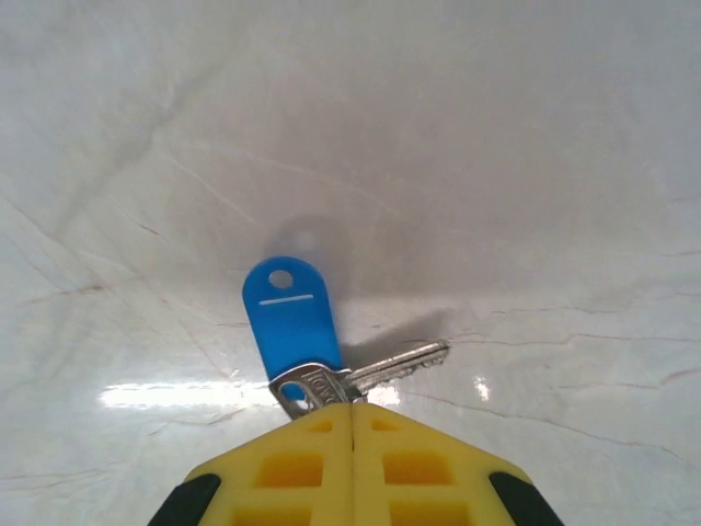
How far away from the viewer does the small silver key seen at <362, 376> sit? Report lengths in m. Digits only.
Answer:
0.127
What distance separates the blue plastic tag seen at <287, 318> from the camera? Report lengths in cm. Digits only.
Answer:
11.6
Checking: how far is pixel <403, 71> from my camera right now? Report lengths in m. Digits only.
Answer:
0.107
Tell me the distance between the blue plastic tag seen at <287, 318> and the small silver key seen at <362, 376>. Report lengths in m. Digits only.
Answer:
0.029
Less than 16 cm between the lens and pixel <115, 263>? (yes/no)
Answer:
Yes
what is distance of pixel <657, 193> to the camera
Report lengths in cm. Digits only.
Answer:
11.6
